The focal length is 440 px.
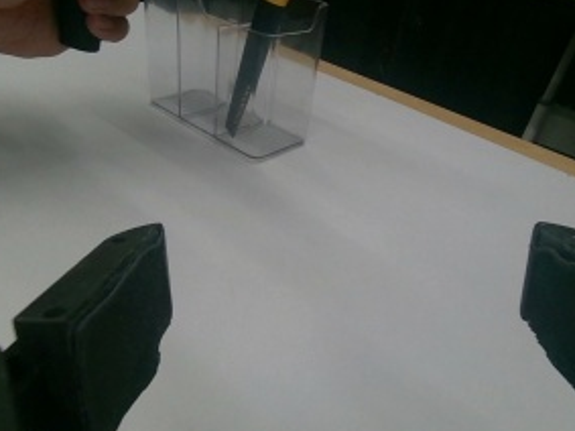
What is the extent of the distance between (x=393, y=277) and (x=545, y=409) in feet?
0.294

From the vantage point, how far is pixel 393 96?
1.724 ft

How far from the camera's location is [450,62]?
152.3 centimetres

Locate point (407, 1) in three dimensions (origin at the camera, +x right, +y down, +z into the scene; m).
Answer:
(0.399, -0.713, 1.450)

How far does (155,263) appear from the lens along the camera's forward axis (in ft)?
0.297

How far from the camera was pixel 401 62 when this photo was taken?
156.9cm

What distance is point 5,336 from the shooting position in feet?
0.575

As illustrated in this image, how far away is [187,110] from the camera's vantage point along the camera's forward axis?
0.339 m

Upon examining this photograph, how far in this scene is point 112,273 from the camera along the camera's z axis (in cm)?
7.6

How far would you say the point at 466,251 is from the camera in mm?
262

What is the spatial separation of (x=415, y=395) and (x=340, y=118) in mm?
272

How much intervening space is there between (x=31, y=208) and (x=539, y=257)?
0.243 meters

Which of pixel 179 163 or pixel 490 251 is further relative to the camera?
pixel 179 163

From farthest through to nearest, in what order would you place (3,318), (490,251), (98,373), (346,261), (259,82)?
(259,82), (490,251), (346,261), (3,318), (98,373)

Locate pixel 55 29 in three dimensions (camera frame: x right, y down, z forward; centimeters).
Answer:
(-13.9, -11.2, 27.0)

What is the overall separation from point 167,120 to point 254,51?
0.105 m

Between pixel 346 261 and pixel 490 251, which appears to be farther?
pixel 490 251

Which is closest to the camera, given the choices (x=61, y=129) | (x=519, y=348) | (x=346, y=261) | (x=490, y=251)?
(x=519, y=348)

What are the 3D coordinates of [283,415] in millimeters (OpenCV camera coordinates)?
(-1, 74, 163)

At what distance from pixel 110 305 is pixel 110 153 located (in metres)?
0.248

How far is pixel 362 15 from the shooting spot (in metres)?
1.508

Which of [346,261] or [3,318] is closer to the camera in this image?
[3,318]

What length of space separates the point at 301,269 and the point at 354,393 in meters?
0.072
